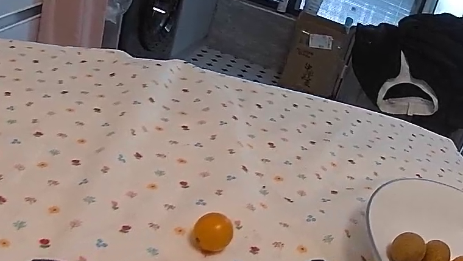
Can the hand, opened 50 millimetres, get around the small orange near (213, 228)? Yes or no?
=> Yes
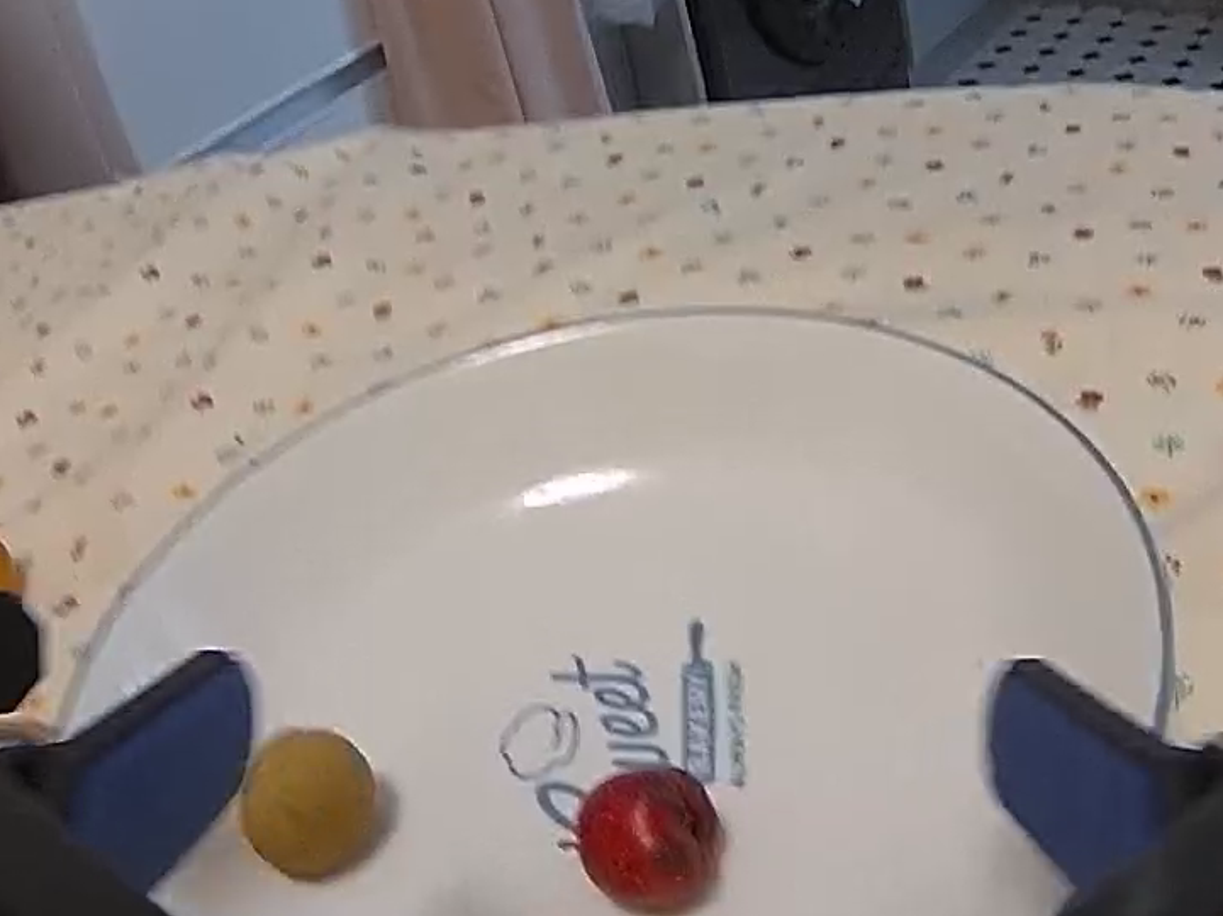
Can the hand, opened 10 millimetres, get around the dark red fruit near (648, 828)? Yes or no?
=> No
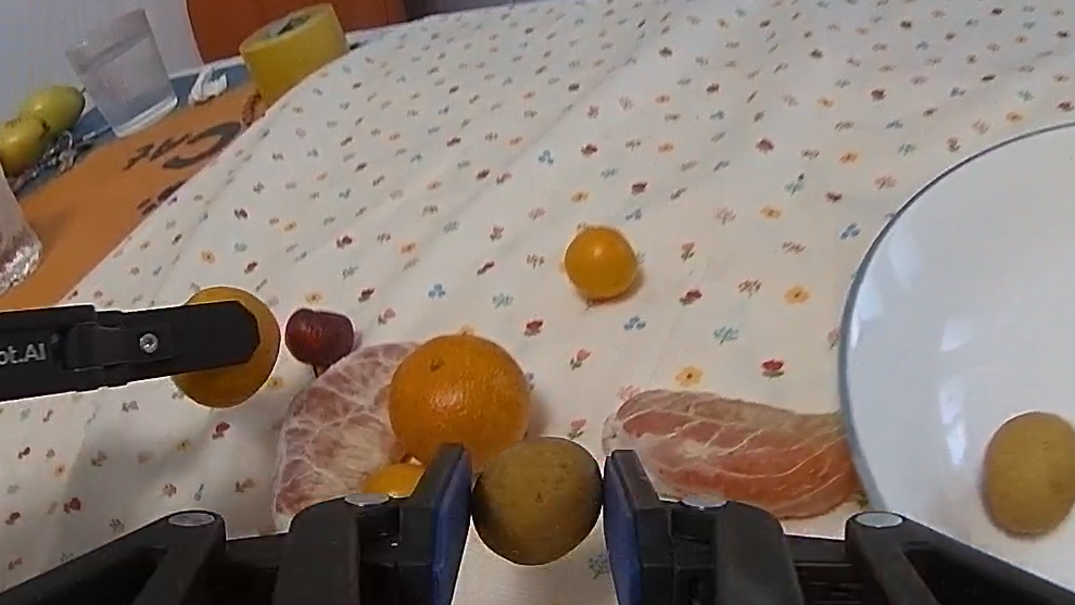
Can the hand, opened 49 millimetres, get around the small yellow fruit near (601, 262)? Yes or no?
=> Yes
